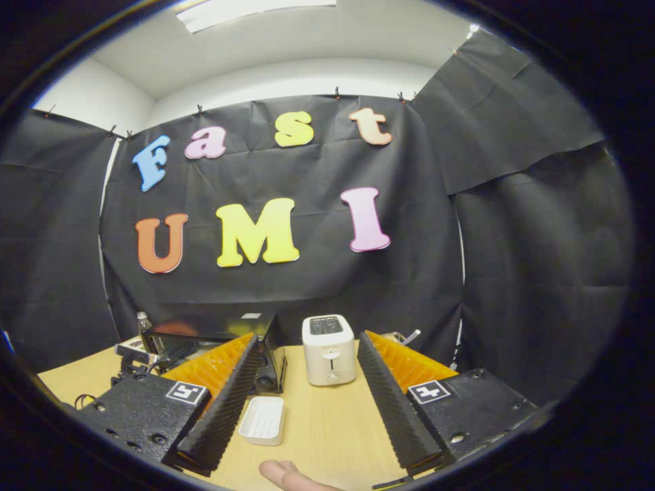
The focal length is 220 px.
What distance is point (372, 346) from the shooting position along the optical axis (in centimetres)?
12.2

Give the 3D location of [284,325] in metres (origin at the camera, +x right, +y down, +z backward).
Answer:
(-0.171, 0.380, -0.843)

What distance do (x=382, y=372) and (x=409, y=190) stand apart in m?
0.965

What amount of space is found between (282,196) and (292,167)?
0.171 m

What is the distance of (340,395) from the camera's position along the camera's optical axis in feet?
1.299

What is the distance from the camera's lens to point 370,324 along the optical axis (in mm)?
855

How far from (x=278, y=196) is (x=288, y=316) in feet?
1.937

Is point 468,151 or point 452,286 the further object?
point 452,286

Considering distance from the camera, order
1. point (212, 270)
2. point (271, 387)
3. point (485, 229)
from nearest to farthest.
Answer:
point (271, 387), point (485, 229), point (212, 270)

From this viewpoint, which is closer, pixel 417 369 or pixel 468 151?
pixel 417 369

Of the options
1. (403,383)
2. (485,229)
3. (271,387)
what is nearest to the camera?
(403,383)

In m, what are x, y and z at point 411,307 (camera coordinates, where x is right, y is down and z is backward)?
(0.366, 0.298, -0.859)

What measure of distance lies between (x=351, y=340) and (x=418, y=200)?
0.741 m

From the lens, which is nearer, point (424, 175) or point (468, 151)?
point (468, 151)

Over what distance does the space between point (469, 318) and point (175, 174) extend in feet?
5.344

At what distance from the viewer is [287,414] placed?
1.056 ft

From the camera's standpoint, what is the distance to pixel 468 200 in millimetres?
778

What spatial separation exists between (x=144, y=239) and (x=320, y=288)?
92.7 cm

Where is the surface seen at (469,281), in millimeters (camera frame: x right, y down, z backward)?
(627, 172, -800)

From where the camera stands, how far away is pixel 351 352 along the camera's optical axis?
0.460 metres

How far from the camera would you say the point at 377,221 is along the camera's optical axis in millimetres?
905

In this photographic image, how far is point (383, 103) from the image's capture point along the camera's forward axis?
3.240 ft

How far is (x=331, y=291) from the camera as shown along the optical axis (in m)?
0.869
